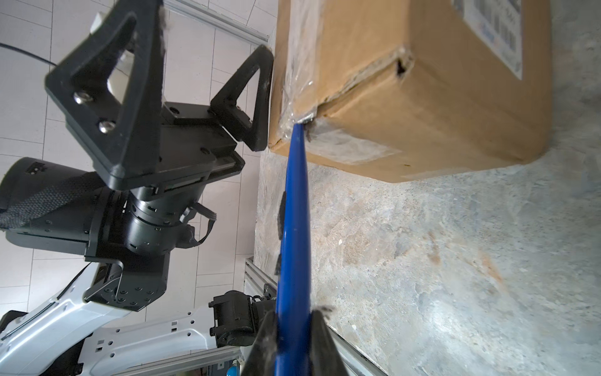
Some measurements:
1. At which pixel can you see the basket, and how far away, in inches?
Can't see any basket
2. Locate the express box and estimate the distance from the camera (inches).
(x=423, y=107), 3 in
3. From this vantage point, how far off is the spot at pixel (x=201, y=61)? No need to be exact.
~27 in
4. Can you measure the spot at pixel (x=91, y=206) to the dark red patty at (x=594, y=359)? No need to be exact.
Not in view
